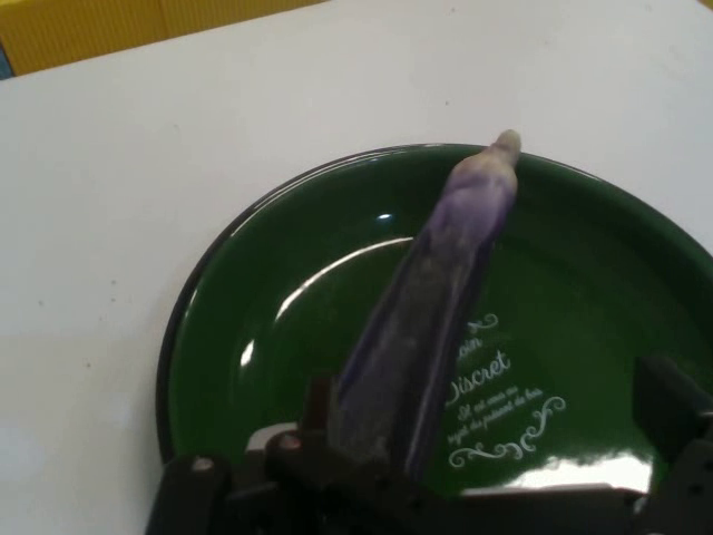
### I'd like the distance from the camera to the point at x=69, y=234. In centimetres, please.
Somewhere near 31.5 centimetres.

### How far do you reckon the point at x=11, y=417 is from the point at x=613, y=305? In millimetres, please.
245 millimetres

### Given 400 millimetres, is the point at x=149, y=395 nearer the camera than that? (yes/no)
Yes.

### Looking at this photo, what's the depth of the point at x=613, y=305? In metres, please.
About 0.291 metres.

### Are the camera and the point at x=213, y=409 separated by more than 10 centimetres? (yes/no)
Yes.

